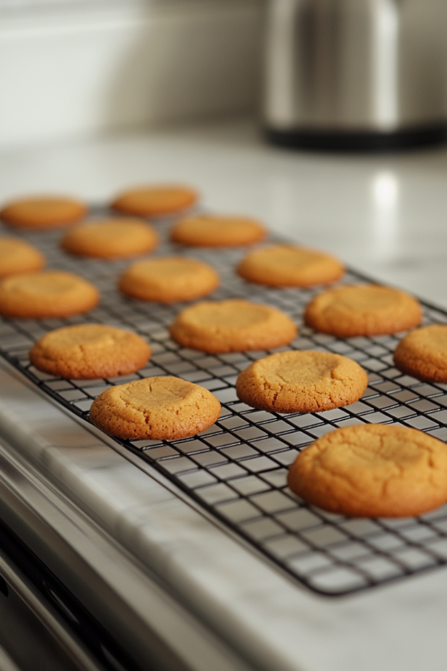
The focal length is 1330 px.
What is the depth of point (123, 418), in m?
0.62
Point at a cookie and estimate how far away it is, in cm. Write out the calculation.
Position in the image: (302, 382)
Edge pixels: (235, 384), (367, 379)
Size in the image = √((367 − 235)² + (384 − 379)²) = 132 px
Physical size ≈ 6.4 cm
Depth = focal length × physical size / size in the image = 1330 × 6.4 / 132 = 64.5 cm
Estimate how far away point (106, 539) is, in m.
0.57
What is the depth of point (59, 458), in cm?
60.8
